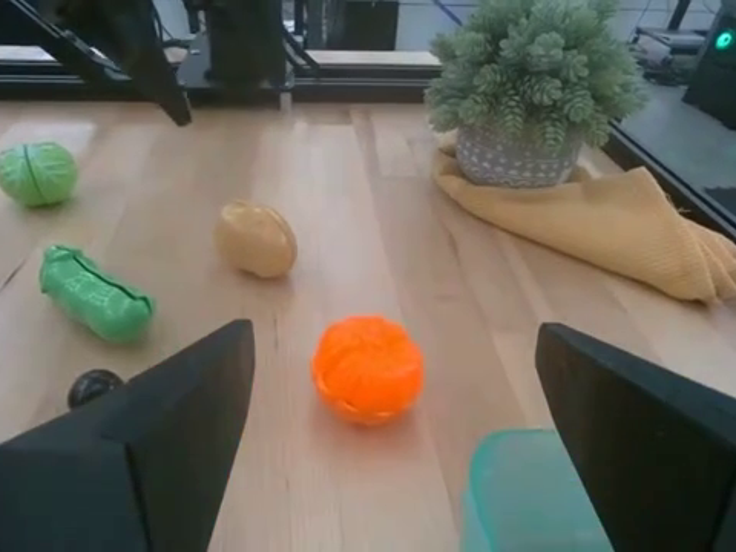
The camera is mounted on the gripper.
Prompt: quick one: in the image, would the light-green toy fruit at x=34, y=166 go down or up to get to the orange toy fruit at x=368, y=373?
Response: Down.

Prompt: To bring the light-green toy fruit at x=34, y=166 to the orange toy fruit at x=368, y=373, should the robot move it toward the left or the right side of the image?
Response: Right.

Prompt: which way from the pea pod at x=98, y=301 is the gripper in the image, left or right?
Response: Right.

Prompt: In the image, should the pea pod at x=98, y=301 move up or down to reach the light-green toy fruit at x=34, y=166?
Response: Up.

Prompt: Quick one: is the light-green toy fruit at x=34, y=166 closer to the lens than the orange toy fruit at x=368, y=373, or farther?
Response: Farther.

